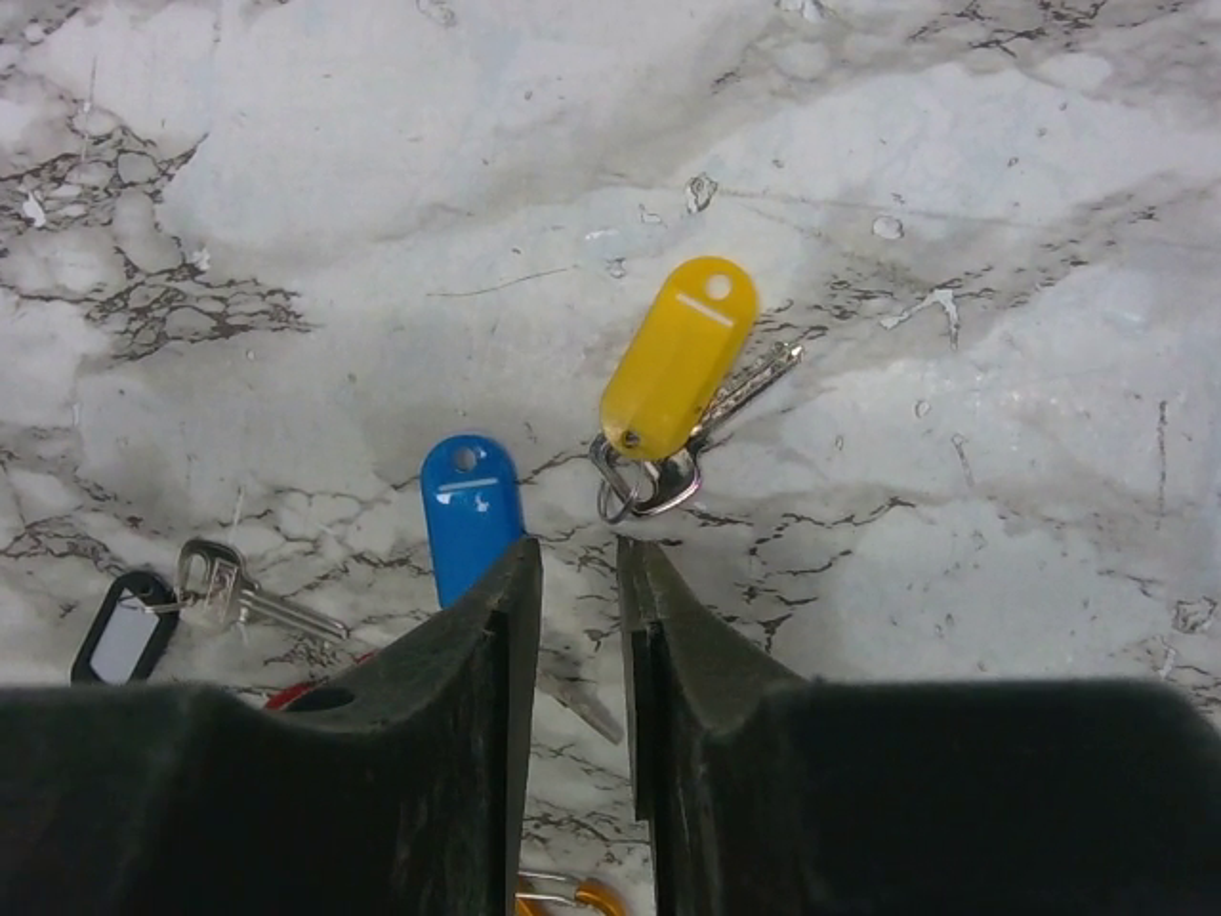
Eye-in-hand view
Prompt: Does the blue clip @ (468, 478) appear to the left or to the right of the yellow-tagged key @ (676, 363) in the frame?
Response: left

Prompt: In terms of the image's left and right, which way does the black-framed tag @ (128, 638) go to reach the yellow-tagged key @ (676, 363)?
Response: right

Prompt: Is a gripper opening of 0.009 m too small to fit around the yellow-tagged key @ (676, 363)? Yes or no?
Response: Yes.

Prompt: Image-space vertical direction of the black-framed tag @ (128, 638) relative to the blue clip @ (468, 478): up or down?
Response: down

